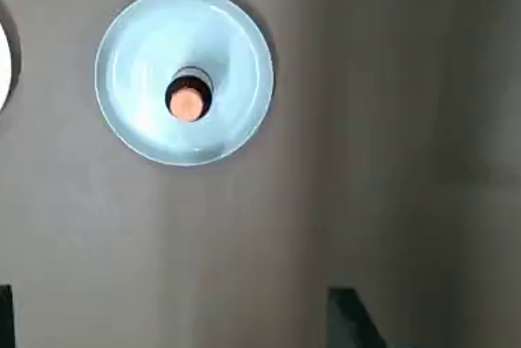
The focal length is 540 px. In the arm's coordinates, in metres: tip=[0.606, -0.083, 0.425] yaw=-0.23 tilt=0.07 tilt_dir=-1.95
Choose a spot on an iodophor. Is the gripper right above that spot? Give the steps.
Iodophor: at (189, 98)
Spot straight below the gripper: (202, 108)
Offset right in the picture ≈ -0.011 m
Offset up in the picture ≈ 0.010 m
Picture right, in the arm's axes = (cos(yaw), sin(yaw)) = (cos(-0.23), sin(-0.23)) = (0.974, -0.228)
Picture up, in the arm's axes = (-sin(yaw), cos(yaw)) = (0.228, 0.974)
Move = offset right × picture right + offset up × picture up = -0.011 × (0.974, -0.228) + 0.010 × (0.228, 0.974) = (-0.008, 0.012) m
New position = tip + move = (0.606, -0.083) + (-0.008, 0.012) = (0.598, -0.071) m
Distance to move = √((-0.008)² + 0.012²) = 0.014 m
Lined up (within 0.02 m)? 0.014 < 0.02, so yes
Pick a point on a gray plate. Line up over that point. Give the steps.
Gray plate: at (233, 47)
Spot straight below the gripper: (202, 108)
Offset right in the picture ≈ 0.030 m
Offset up in the picture ≈ 0.048 m
Picture right, in the arm's axes = (cos(yaw), sin(yaw)) = (cos(-0.23), sin(-0.23)) = (0.974, -0.228)
Picture up, in the arm's axes = (-sin(yaw), cos(yaw)) = (0.228, 0.974)
Move = offset right × picture right + offset up × picture up = 0.030 × (0.974, -0.228) + 0.048 × (0.228, 0.974) = (0.040, 0.040) m
New position = tip + move = (0.606, -0.083) + (0.040, 0.040) = (0.646, -0.043) m
Distance to move = √(0.040² + 0.040²) = 0.057 m
Lined up already (within 0.02 m)? 0.057 ≥ 0.02, so no
